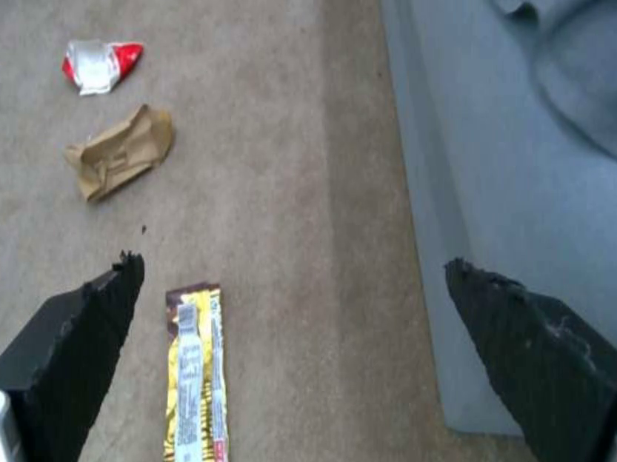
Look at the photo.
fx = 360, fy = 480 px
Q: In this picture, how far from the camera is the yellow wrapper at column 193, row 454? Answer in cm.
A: ~41.6 centimeters.
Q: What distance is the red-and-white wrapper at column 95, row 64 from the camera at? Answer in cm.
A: ~74.1 centimeters.
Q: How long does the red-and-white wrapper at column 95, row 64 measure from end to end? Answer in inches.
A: ~5.8 inches.
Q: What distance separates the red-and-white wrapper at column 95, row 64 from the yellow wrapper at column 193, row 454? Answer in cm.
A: ~63.7 centimeters.
